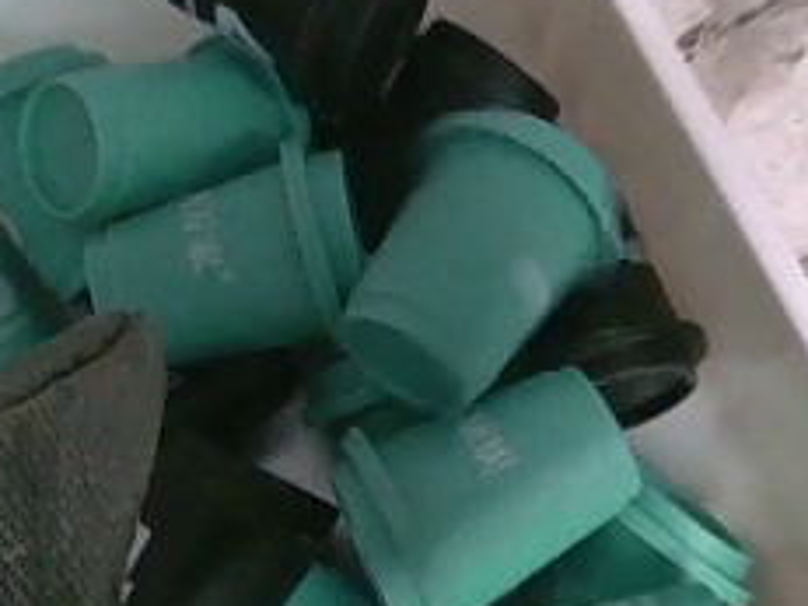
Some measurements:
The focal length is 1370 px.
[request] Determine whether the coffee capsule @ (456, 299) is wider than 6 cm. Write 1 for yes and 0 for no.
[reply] 0
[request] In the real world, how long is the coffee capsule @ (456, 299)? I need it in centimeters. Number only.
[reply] 4.8
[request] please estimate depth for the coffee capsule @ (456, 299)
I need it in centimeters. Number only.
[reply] 20.3
